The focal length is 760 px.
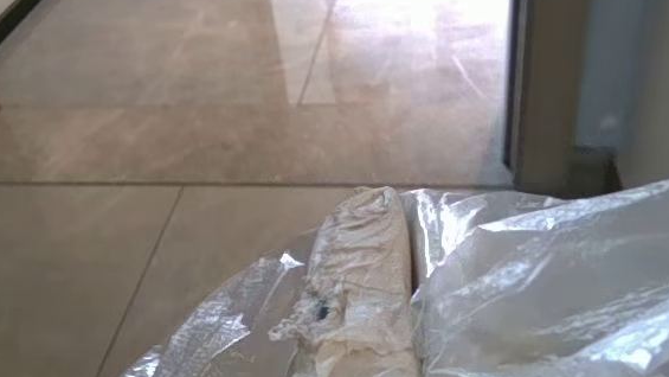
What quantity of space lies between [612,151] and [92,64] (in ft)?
3.578

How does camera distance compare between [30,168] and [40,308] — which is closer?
[40,308]

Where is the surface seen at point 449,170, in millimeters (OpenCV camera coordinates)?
(186, -28, 1257)

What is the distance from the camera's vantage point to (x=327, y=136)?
137.0 cm

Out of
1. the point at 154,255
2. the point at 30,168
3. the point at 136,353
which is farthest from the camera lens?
the point at 30,168

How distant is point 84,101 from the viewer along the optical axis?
155.5 cm

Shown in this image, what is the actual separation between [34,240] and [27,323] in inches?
7.40

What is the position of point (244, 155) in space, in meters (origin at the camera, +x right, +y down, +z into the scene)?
(-0.157, -0.054, 1.346)

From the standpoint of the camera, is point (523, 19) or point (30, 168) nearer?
point (523, 19)

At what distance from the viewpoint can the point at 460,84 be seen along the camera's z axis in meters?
1.468

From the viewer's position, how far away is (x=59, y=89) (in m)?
1.602

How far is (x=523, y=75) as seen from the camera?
3.590ft

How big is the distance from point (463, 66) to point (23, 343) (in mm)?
941

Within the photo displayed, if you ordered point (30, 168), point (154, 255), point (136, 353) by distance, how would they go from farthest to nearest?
point (30, 168) > point (154, 255) > point (136, 353)

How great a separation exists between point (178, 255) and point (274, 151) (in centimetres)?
28.8

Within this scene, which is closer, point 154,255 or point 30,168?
point 154,255

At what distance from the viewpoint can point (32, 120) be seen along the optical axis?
4.967ft

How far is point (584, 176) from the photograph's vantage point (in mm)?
1171

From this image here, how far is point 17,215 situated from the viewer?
4.180 feet

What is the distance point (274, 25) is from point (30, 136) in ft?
1.905

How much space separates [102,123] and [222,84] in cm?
24.5

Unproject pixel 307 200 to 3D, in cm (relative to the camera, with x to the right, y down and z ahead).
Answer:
(-4.4, 2.2, 123.0)

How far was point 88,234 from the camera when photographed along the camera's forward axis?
1.216m
